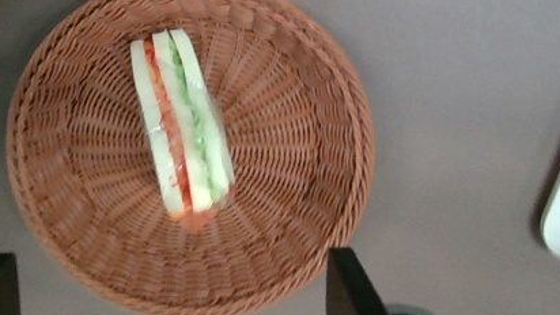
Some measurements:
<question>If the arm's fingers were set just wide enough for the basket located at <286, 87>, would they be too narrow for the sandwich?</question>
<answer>No.</answer>
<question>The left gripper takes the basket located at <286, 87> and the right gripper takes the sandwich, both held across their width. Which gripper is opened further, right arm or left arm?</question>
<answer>Left arm.</answer>
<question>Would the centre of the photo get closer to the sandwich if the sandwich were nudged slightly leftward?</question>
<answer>No.</answer>
